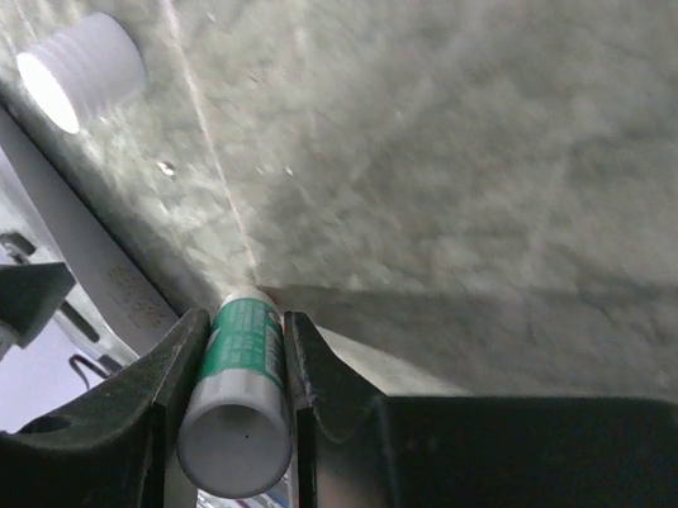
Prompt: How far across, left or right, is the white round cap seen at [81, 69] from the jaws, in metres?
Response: left 0.03 metres

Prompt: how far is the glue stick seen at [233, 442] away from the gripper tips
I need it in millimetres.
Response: 56 millimetres

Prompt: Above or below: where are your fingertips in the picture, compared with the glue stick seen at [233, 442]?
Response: above

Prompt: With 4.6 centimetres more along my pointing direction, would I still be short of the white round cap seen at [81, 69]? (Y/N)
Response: N

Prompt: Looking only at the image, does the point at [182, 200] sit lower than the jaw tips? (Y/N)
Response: N

